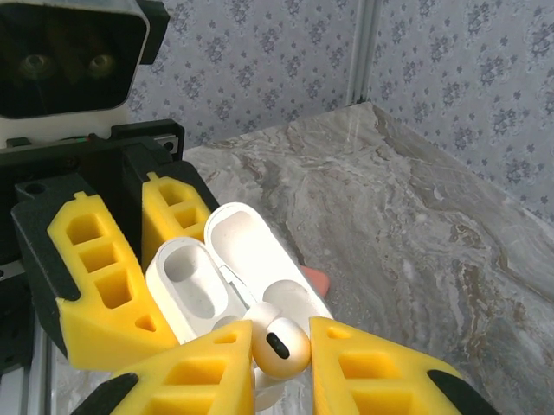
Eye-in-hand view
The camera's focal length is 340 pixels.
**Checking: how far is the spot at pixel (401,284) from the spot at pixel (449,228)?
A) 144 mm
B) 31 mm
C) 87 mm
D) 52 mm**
A)

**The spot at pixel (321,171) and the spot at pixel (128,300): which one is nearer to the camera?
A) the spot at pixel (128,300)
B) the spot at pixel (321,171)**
A)

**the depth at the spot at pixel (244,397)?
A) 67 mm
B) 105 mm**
A)

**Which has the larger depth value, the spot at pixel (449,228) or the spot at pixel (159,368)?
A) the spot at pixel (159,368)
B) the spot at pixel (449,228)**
B)

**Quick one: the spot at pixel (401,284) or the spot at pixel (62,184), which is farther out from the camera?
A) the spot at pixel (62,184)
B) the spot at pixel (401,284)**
B)

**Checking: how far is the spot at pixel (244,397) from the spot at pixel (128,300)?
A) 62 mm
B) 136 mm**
A)

